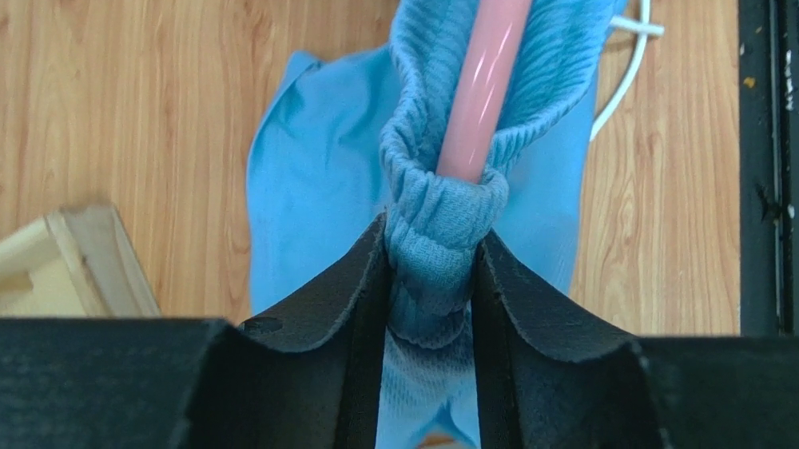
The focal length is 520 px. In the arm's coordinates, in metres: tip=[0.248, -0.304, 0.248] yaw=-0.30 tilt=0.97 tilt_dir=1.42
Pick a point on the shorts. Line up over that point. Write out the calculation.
Shorts: pixel (435, 234)
Going straight down, the gripper lands at: (432, 232)
Gap right in the picture ≈ 0.007 m
Gap up in the picture ≈ 0.001 m
Picture right, in the arm's axes = (cos(yaw), sin(yaw)) = (cos(-0.30), sin(-0.30)) = (0.955, -0.296)
Picture up, in the arm's axes = (-sin(yaw), cos(yaw)) = (0.296, 0.955)
Move = gap right × picture right + gap up × picture up = 0.007 × (0.955, -0.296) + 0.001 × (0.296, 0.955) = (0.007, -0.001) m
New position = tip + move = (0.248, -0.304) + (0.007, -0.001) = (0.255, -0.305) m
Distance to move = √(0.007² + (-0.001)²) = 0.007 m
Lined up before the move (within 0.02 m)? 0.007 < 0.02, so yes
